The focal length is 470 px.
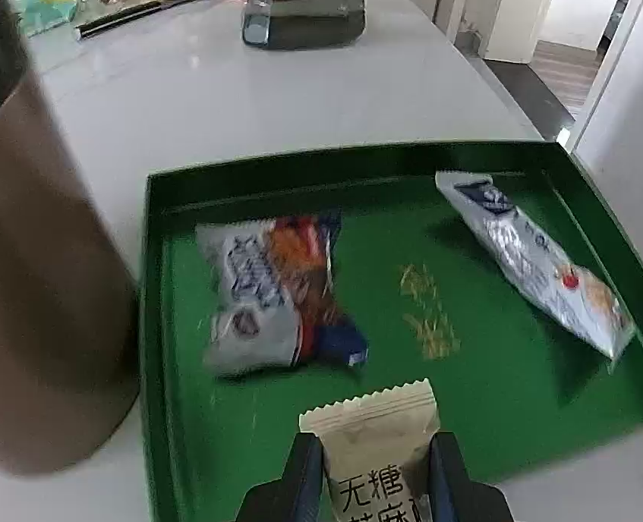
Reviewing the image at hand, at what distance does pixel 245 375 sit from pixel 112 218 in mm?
161

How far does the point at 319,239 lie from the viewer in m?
0.249

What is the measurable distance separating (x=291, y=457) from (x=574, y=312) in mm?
197

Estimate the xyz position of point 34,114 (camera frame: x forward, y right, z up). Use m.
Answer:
(0.135, -0.100, 0.054)

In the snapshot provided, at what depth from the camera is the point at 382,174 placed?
1.047 ft

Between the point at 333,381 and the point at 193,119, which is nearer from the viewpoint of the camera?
the point at 333,381

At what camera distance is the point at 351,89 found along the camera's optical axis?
0.411 meters

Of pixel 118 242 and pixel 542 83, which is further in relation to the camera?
pixel 542 83

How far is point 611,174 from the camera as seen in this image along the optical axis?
136.6cm

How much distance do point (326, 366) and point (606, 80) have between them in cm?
158.4

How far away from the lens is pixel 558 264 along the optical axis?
248mm

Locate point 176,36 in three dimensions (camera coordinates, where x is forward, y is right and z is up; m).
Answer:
(0.491, -0.175, 0.271)

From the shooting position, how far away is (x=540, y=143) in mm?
320

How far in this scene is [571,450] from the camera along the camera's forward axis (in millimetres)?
189

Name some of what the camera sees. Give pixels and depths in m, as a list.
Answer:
- green tray (482, 423): 0.218 m
- beige snack packet (379, 514): 0.104 m
- long white packet (543, 264): 0.254 m
- blue-and-white packet (277, 287): 0.224 m

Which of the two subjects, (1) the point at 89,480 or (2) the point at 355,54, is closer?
(1) the point at 89,480

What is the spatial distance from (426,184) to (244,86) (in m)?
0.204

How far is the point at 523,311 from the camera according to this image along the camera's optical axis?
0.262 meters
